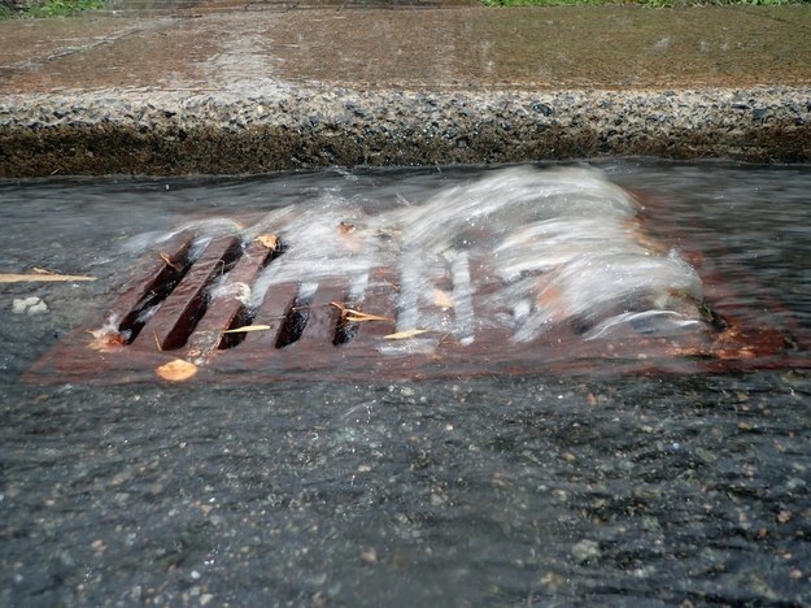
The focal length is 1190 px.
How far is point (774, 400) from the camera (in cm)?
122.9
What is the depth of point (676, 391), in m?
1.25
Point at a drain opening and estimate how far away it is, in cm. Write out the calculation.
Position in the image: (200, 296)
Endpoints: (166, 350), (235, 239)
Size in the image = √((235 − 166)² + (350 − 239)²) = 131 px
Physical size ≈ 16.0 cm
Distance from the camera = focal length × physical size ÷ size in the image = 1190 × 16.0 ÷ 131 = 145.3 cm
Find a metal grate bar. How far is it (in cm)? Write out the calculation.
Position in the image: (229, 304)
Endpoints: (197, 356), (262, 244)
Size in the image = √((262 − 197)² + (356 − 244)²) = 129 px
Physical size ≈ 15.7 cm
Distance from the camera = focal length × physical size ÷ size in the image = 1190 × 15.7 ÷ 129 = 144.8 cm
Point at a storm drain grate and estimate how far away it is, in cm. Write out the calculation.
Position in the image: (351, 328)
Endpoints: (60, 343), (792, 348)
Size in the image = √((792 − 60)² + (348 − 343)²) = 732 px
Physical size ≈ 83.9 cm
Distance from the camera = focal length × physical size ÷ size in the image = 1190 × 83.9 ÷ 732 = 136.4 cm
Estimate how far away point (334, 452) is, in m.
1.19
